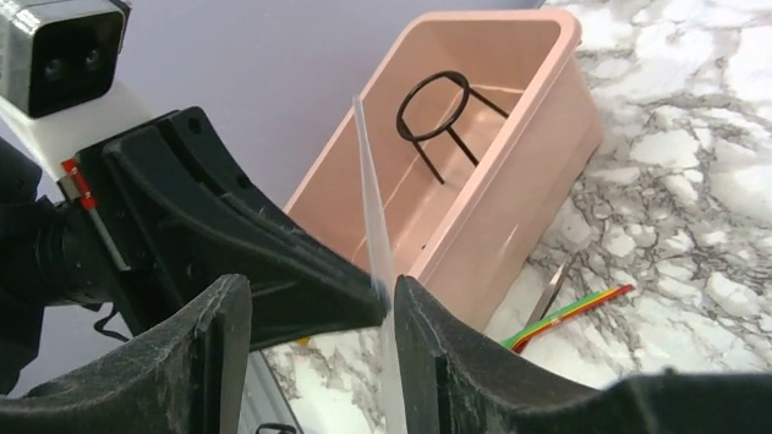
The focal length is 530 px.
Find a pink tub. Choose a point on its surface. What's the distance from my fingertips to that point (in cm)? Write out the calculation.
Where the fingertips would meet: pixel (320, 287), depth ≈ 14.9 cm
Pink tub: pixel (540, 155), depth ≈ 44.7 cm
Forward = object depth - fingertip depth = 44.7 - 14.9 = 29.8 cm
Right of the fingertips ≈ 17.4 cm
Down from the fingertips ≈ -7.3 cm
Distance = sqrt(forward^2 + right^2 + down^2) = sqrt(29.8^2 + 17.4^2 + (-7.3)^2) = 35.3 cm
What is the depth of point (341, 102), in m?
0.67
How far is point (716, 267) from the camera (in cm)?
39.8
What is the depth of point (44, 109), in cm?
19.7
